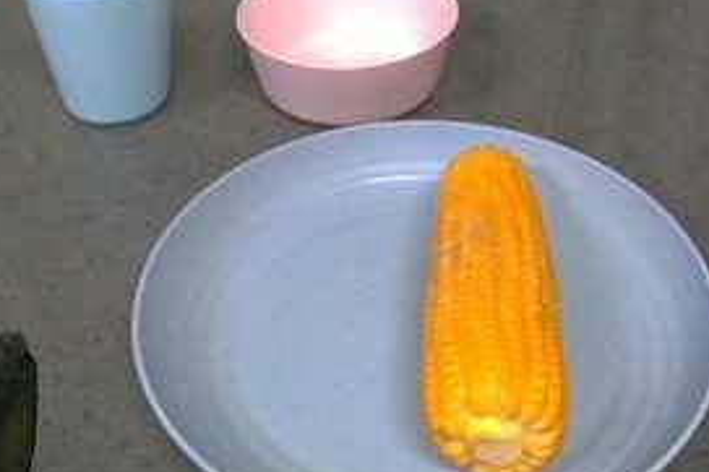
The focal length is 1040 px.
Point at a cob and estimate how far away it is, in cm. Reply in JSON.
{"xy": [491, 309], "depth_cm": 36.3}
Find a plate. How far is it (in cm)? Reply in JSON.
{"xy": [298, 348], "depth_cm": 40.6}
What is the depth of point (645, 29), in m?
0.63
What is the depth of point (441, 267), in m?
0.39
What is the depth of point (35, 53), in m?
0.61
